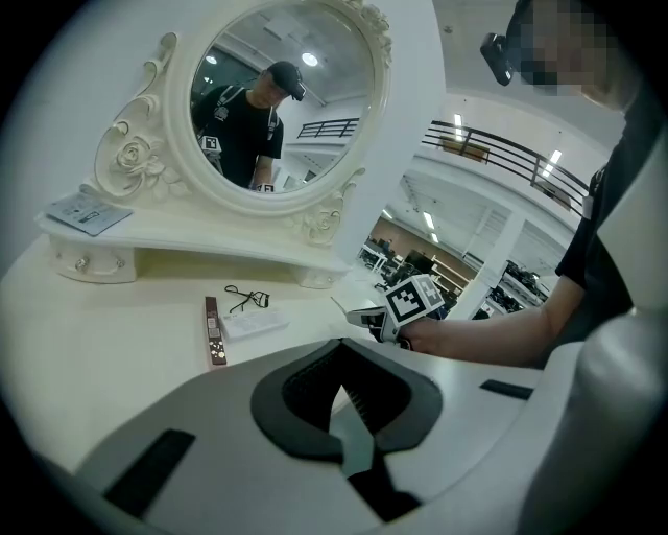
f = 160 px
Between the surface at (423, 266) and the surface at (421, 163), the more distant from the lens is the surface at (423, 266).
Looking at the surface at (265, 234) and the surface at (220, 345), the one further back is the surface at (265, 234).
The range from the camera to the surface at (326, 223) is 513 mm.
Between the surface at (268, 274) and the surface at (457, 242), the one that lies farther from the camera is the surface at (457, 242).
